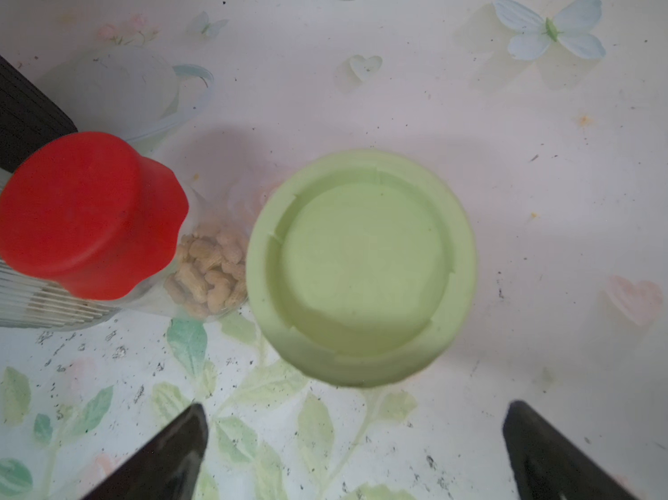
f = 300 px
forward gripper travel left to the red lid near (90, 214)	5.2 cm
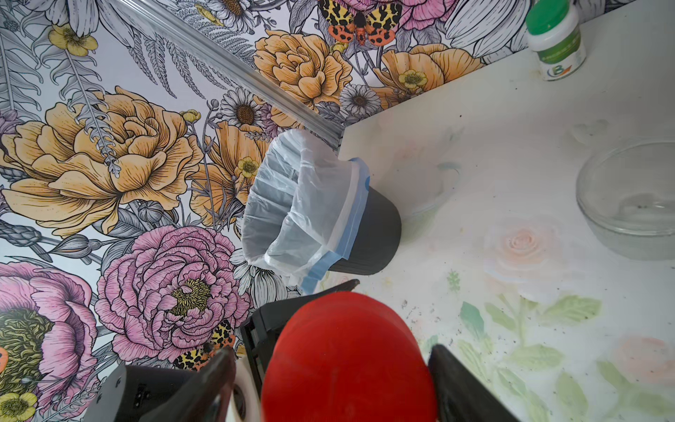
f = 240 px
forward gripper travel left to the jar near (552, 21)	30.9 cm
